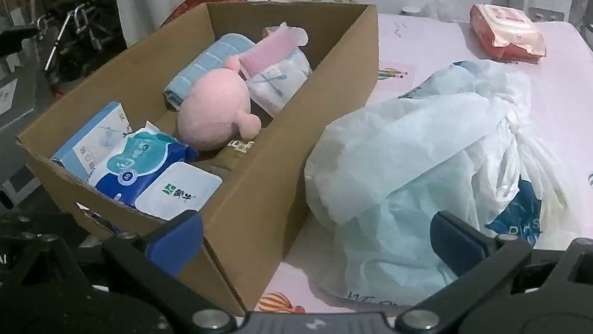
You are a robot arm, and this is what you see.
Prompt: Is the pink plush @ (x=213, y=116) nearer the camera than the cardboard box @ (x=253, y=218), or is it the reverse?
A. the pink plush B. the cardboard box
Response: B

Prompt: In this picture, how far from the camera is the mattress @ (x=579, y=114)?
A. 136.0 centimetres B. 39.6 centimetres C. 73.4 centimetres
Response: B

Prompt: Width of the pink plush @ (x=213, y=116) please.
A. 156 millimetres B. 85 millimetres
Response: B

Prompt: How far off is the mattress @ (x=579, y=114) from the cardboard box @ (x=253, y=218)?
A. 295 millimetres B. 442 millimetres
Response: B

